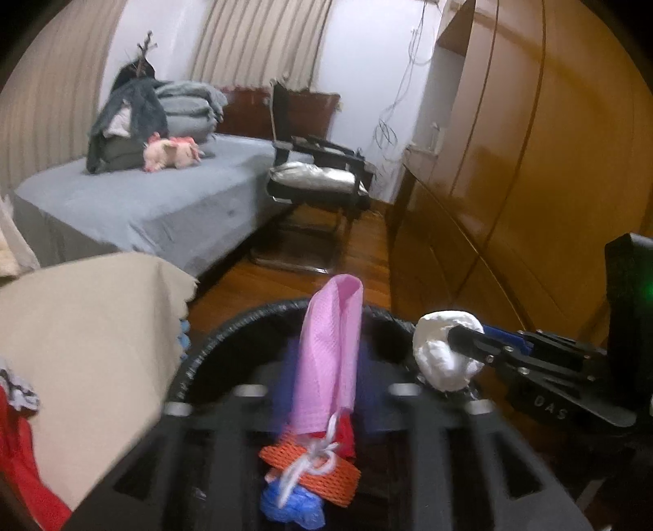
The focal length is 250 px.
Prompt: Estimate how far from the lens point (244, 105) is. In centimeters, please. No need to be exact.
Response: 194 centimeters

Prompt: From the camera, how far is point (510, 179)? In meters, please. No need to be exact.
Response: 0.41 meters

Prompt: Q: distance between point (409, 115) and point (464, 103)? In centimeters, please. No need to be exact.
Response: 138 centimeters

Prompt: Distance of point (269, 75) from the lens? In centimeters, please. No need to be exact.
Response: 175 centimeters

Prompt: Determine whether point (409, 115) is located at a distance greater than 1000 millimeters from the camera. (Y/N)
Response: Y

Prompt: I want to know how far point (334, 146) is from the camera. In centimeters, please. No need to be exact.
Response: 132 centimeters

